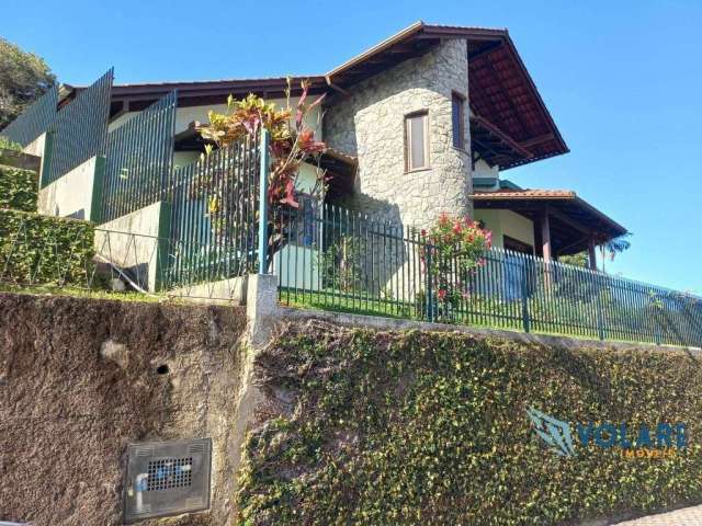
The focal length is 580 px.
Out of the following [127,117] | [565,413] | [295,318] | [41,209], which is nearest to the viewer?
[295,318]

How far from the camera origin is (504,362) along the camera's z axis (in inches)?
281

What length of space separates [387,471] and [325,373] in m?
1.16

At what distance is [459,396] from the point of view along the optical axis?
647 cm

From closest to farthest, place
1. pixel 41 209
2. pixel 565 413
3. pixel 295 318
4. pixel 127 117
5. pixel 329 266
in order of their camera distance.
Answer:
pixel 295 318
pixel 329 266
pixel 565 413
pixel 41 209
pixel 127 117

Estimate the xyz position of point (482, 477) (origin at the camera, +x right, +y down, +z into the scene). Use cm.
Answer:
(143, 235, 638)

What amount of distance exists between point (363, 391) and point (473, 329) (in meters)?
2.10

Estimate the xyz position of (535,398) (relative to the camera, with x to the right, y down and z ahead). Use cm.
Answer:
(235, 172, 740)

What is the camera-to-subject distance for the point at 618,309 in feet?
34.0

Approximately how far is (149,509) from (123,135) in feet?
18.3

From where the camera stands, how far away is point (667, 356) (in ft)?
34.1

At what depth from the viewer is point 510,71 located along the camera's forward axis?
16.0m

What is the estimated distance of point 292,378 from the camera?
202 inches

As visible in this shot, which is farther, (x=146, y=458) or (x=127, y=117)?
(x=127, y=117)

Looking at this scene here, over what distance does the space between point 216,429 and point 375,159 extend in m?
9.95

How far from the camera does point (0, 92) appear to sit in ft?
76.1

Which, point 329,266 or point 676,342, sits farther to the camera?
point 676,342

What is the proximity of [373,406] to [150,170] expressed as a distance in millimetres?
4110

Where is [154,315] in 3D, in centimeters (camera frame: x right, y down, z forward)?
(-153, 41, 453)

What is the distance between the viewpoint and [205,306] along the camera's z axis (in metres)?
4.86

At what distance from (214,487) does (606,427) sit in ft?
20.1

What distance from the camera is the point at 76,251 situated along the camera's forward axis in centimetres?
620

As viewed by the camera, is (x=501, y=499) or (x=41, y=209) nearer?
(x=501, y=499)
